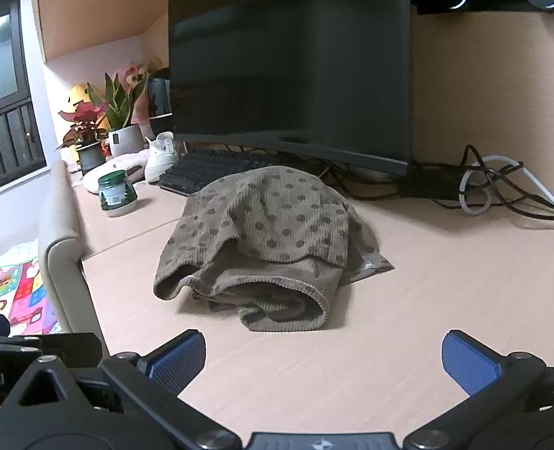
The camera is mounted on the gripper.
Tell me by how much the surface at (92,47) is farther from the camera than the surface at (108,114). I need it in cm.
26.1cm

